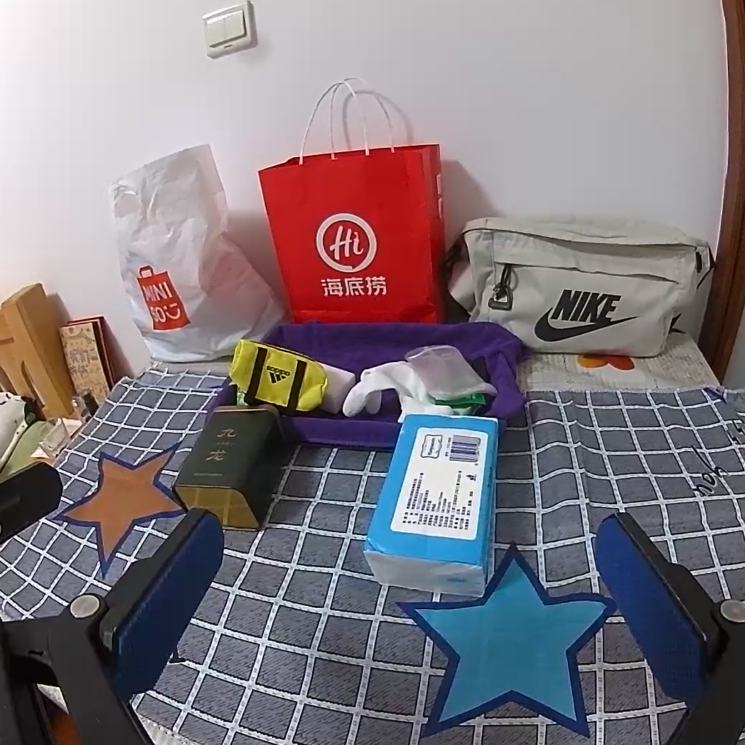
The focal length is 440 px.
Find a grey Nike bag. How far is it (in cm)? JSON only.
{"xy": [593, 286], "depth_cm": 53.2}
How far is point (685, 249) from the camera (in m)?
0.510
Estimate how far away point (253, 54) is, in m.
0.513
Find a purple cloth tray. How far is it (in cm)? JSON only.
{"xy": [351, 348], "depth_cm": 62.7}
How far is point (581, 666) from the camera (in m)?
0.252
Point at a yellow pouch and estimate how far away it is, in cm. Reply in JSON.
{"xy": [268, 373], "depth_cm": 46.5}
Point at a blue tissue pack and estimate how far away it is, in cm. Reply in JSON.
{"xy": [431, 525], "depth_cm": 31.7}
